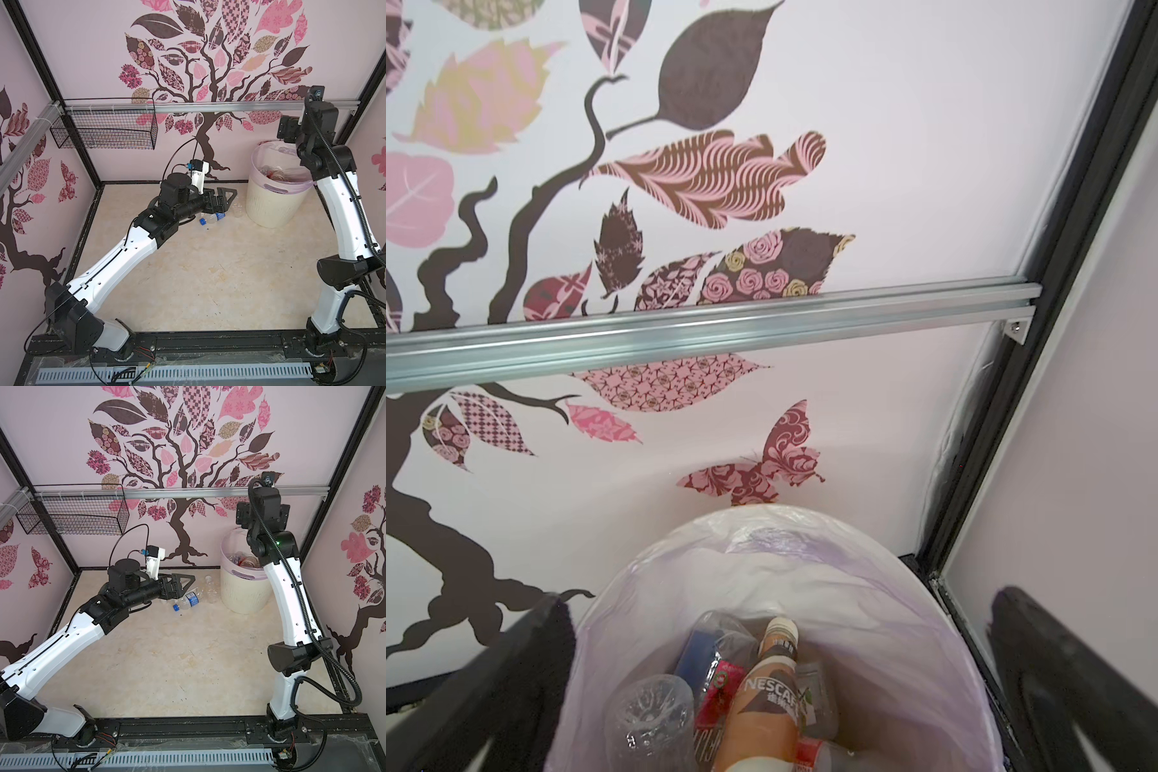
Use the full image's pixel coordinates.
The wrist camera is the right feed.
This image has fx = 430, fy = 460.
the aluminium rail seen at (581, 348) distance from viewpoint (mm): 330
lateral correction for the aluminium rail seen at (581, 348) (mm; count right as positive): -147
